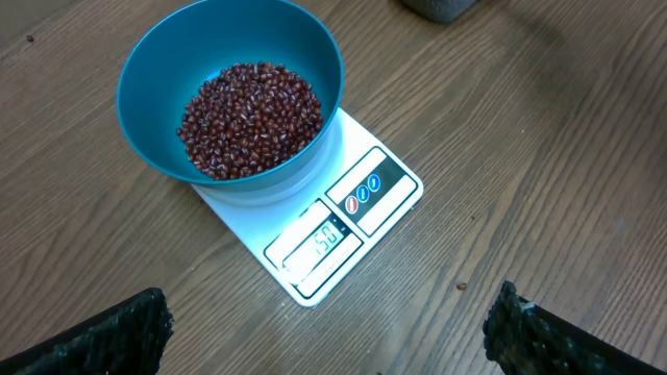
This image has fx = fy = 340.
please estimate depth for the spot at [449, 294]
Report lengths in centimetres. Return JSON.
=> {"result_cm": 28.8}
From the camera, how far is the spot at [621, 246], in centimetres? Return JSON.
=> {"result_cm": 29.9}
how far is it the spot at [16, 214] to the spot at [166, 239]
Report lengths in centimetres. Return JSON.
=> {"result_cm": 15.4}
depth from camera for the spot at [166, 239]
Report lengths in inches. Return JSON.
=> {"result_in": 12.2}
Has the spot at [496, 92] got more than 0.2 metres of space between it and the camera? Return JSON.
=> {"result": true}
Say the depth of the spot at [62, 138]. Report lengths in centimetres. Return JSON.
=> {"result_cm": 35.2}
